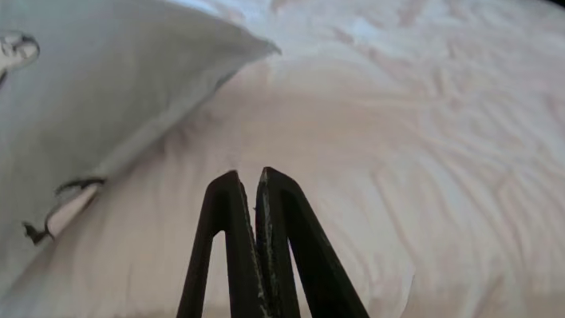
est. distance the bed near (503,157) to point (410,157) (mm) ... 100
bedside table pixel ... No bedside table in view
